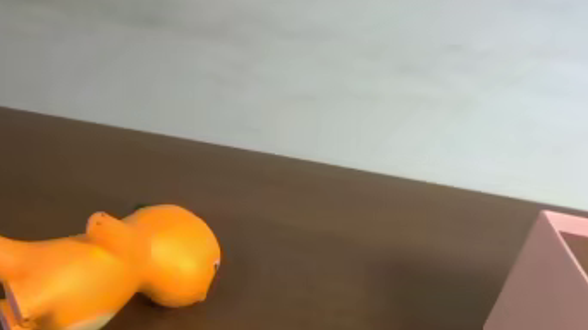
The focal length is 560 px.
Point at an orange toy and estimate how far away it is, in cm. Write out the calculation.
Location: (73, 277)
Edge pixels: (1, 282), (219, 262)
Span in pixels = sqrt((219 - 1)^2 + (282 - 262)^2) = 219 px
Physical span ≈ 12.9 cm
Distance = focal length * physical span / span in pixels = 560 * 12.9 / 219 = 33.0 cm
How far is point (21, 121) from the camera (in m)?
0.60
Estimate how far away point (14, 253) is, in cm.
30.6
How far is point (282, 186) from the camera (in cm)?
56.2
